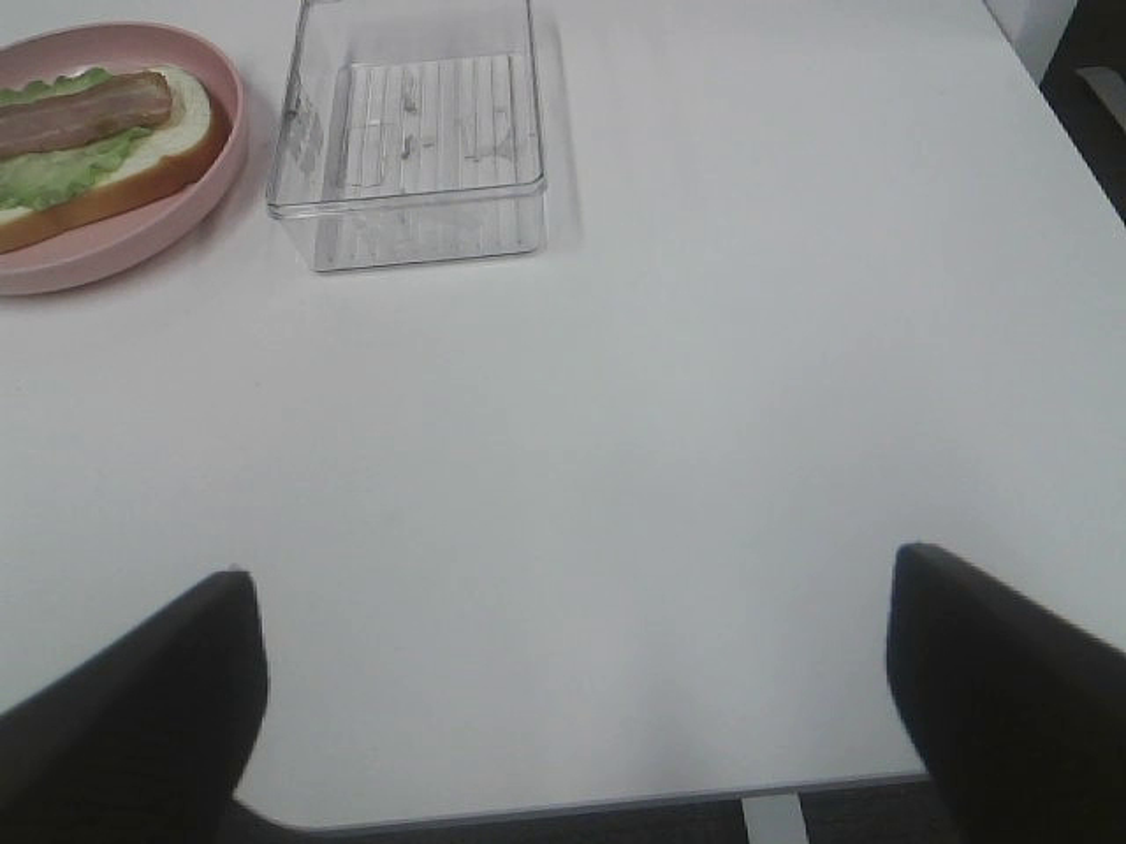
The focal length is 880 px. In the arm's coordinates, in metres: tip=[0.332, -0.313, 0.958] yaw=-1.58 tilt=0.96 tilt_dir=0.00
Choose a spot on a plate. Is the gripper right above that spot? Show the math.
Plate: at (88, 254)
Spot straight below the gripper: below the picture
Gap right in the picture ≈ -0.223 m
Gap up in the picture ≈ 0.257 m
Picture right, in the arm's axes = (cos(yaw), sin(yaw)) = (cos(-1.58), sin(-1.58)) = (-0.009, -1.000)
Picture up, in the arm's axes = (-sin(yaw), cos(yaw)) = (1.000, -0.009)
Move = gap right × picture right + gap up × picture up = -0.223 × (-0.009, -1.000) + 0.257 × (1.000, -0.009) = (0.259, 0.221) m
Target = tip + move = (0.332, -0.313) + (0.259, 0.221) = (0.591, -0.092) m
Length of the move = √(0.259² + 0.221²) = 0.340 m
Lined up (within 0.02 m)? 0.340 ≥ 0.02, so no
